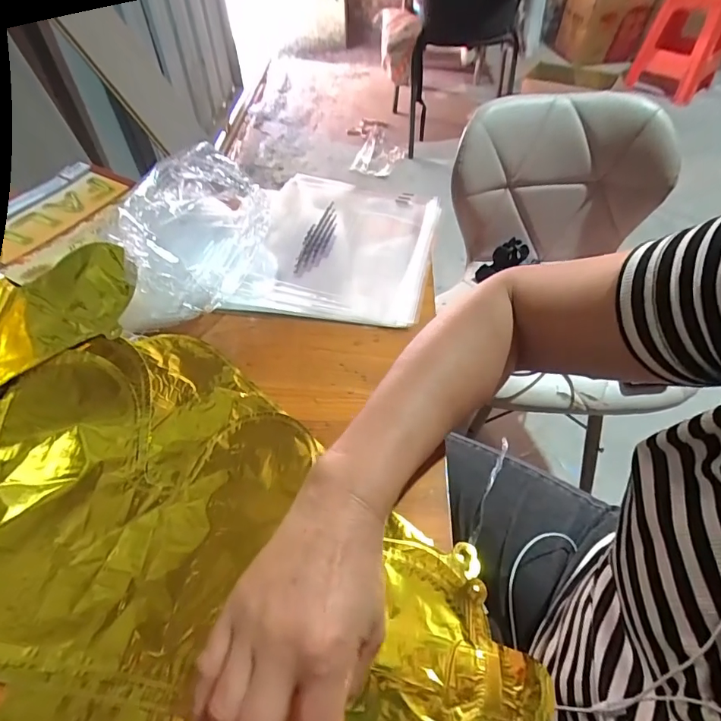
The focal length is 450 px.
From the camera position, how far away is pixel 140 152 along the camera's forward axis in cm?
141.5

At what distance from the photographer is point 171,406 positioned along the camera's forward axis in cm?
39.0

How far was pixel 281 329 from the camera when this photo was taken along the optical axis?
44.6 cm

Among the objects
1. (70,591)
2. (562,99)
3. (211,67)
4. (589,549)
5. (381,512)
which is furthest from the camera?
(211,67)

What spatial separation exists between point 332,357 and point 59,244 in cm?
33.4

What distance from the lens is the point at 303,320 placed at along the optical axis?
0.452 m

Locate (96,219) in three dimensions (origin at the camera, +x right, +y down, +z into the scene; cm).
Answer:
(-30.5, -16.2, 52.4)

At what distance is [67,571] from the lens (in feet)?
1.004

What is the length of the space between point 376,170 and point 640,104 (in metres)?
1.431

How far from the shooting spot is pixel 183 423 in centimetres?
38.2

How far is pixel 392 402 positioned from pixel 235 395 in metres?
0.159

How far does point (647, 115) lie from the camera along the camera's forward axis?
0.840 m

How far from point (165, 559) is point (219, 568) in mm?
39

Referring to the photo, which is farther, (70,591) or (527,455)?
(527,455)

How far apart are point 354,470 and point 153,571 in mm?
160

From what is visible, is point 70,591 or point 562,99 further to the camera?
point 562,99

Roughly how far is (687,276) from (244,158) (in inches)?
100.87

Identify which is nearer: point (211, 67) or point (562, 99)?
point (562, 99)

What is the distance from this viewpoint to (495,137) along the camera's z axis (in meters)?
0.858

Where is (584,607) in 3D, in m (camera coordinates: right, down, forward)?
(0.189, 0.209, 0.384)

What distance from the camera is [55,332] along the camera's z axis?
1.324 feet

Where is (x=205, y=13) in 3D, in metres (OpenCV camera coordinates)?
(-0.689, -1.542, 2.020)

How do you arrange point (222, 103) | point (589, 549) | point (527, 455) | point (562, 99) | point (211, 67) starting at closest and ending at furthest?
point (589, 549) → point (562, 99) → point (527, 455) → point (211, 67) → point (222, 103)
